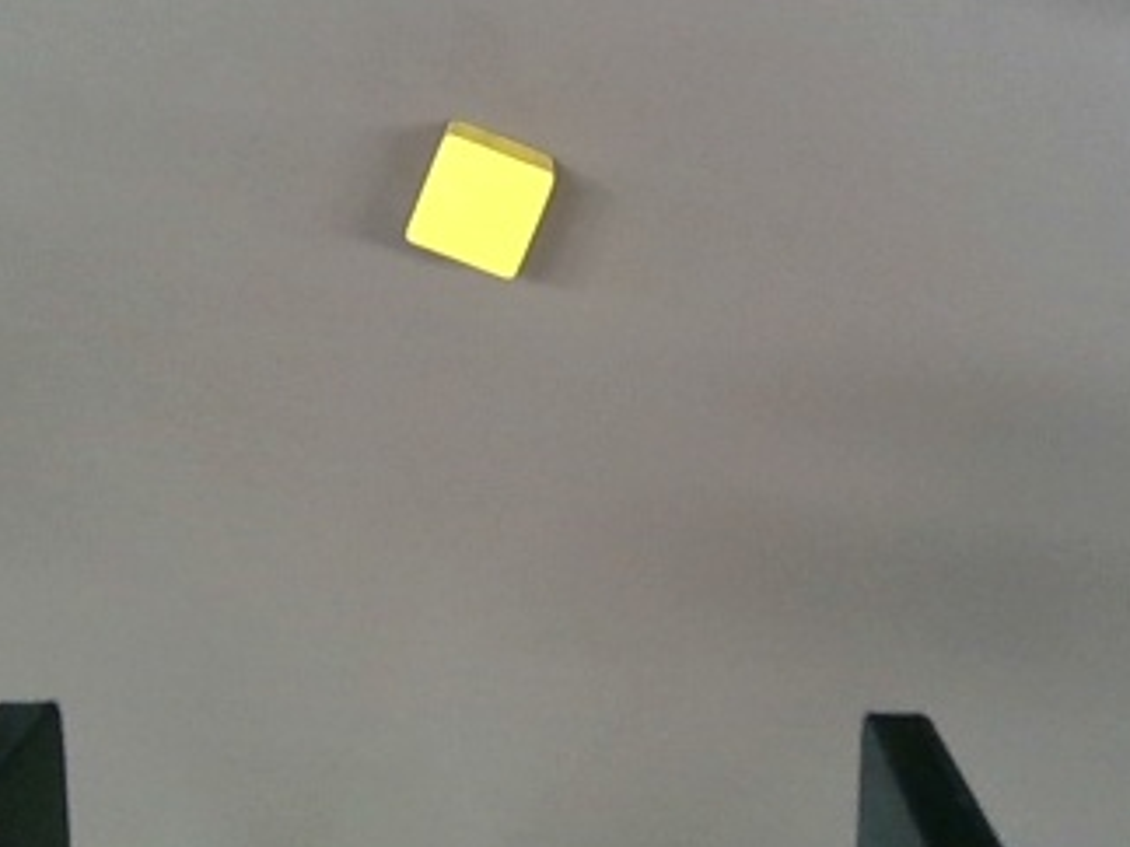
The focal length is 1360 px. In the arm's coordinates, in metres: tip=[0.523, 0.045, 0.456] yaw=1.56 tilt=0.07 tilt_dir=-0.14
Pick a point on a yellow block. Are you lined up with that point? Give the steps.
Yellow block: pixel (481, 204)
Going straight down, the gripper lands at: (538, 212)
Offset right in the picture ≈ -0.024 m
Offset up in the picture ≈ 0.004 m
Picture right, in the arm's axes = (cos(yaw), sin(yaw)) = (cos(1.56), sin(1.56)) = (0.011, 1.000)
Picture up, in the arm's axes = (-sin(yaw), cos(yaw)) = (-1.000, 0.011)
Move = offset right · picture right + offset up · picture up = -0.024 · (0.011, 1.000) + 0.004 · (-1.000, 0.011) = (-0.004, -0.024) m
Goal = tip + move = (0.523, 0.045) + (-0.004, -0.024) = (0.519, 0.021) m
Distance to move = √((-0.004)² + (-0.024)²) = 0.024 m
Lined up (within 0.02 m)? 0.024 ≥ 0.02, so no
